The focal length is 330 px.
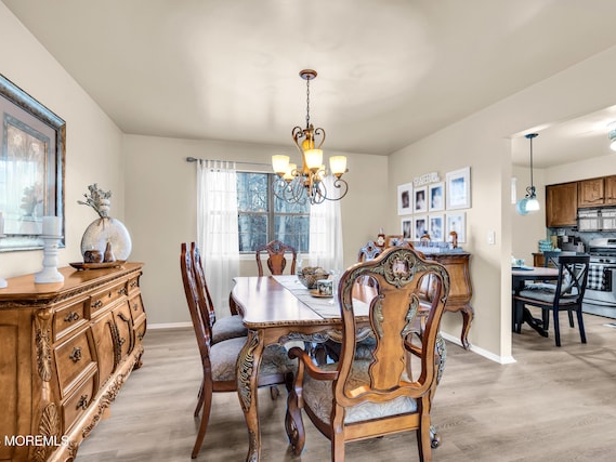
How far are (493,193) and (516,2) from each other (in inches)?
71.9

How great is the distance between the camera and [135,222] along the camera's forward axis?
13.9 ft

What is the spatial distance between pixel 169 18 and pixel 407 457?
9.32ft

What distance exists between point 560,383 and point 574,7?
270 centimetres

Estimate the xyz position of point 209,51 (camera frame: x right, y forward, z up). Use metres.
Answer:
(-0.68, 2.29, 1.25)

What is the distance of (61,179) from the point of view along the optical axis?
98.3 inches

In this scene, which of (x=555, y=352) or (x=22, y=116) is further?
(x=555, y=352)

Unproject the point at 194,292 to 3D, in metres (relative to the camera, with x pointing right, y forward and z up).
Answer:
(-0.65, 1.89, -0.35)

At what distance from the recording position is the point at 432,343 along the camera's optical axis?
58.4 inches

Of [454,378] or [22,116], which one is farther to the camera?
[454,378]

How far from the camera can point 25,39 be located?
81.2 inches

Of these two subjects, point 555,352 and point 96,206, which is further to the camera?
point 555,352

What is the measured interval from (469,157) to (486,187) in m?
0.43

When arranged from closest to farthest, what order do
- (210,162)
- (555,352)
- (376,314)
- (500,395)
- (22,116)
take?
(376,314) < (22,116) < (500,395) < (555,352) < (210,162)

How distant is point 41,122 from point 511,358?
4362 mm

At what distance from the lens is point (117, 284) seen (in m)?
2.39

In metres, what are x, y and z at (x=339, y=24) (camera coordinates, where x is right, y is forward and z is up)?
(0.19, 1.98, 1.24)

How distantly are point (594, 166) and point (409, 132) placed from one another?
12.5 ft

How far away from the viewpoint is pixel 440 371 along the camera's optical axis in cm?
174

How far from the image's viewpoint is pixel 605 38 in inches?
84.3

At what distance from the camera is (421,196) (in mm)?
4425

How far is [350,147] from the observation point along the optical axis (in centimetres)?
481

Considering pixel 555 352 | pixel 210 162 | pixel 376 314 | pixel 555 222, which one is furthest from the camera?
pixel 555 222
